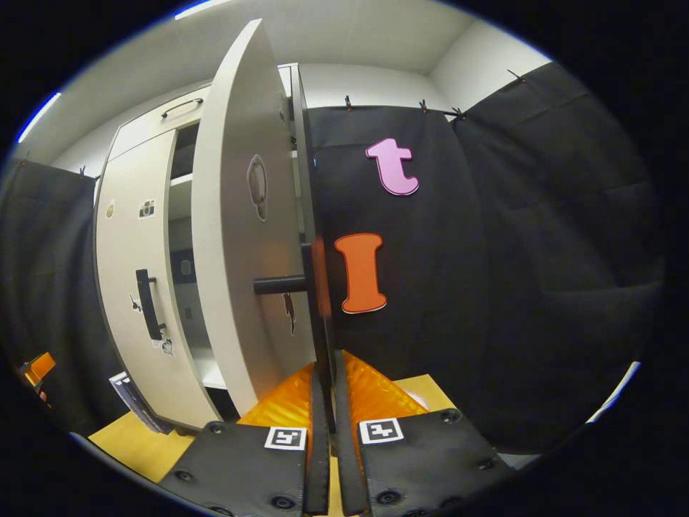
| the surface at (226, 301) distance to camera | 8.7 centimeters |
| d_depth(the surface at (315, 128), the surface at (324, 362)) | 44.4 centimeters |
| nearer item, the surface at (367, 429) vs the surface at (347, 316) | The surface at (367, 429) |
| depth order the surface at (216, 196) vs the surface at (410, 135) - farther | The surface at (410, 135) |
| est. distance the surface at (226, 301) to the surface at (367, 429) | 8.2 centimeters |
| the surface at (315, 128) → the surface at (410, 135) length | 28.0 centimeters |
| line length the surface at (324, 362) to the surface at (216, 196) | 11.5 centimeters |
